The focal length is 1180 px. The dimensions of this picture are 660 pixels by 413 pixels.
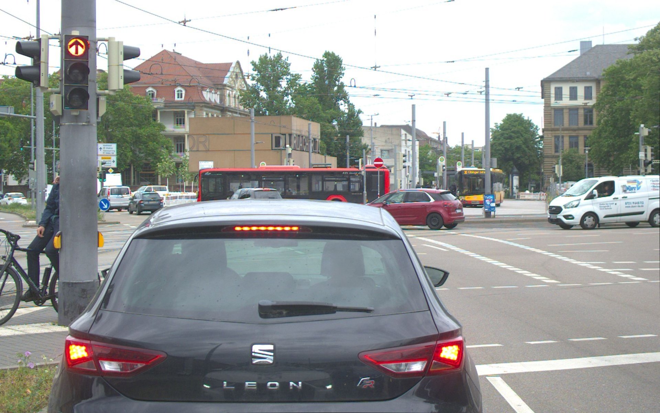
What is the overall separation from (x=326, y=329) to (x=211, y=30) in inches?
986

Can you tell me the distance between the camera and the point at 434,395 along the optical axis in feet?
14.1

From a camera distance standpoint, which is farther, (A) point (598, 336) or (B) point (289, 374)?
(A) point (598, 336)

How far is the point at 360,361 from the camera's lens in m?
4.27

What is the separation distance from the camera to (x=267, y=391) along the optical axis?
4.24m

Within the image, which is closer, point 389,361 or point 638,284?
point 389,361

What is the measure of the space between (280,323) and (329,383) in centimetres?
29

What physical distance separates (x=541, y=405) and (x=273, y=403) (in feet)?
15.5

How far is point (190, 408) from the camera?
4203mm

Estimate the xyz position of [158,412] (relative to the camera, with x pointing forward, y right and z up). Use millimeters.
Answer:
(4209, -605, -744)

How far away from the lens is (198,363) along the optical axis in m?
4.27

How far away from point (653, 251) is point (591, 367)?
64.6ft

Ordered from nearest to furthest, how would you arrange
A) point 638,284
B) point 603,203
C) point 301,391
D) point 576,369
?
point 301,391
point 576,369
point 638,284
point 603,203

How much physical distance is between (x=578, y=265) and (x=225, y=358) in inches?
840

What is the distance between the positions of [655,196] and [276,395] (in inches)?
1656

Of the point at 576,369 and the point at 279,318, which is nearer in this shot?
the point at 279,318

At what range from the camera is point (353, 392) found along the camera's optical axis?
4.21 meters

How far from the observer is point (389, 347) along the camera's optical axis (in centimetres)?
427

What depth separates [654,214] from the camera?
146 feet

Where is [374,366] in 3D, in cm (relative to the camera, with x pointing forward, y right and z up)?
(419, 17, -58)

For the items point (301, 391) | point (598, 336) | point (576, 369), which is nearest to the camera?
point (301, 391)

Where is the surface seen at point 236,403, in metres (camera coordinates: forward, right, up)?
(4.20, -0.33, -0.71)

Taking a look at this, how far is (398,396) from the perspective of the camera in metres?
4.22
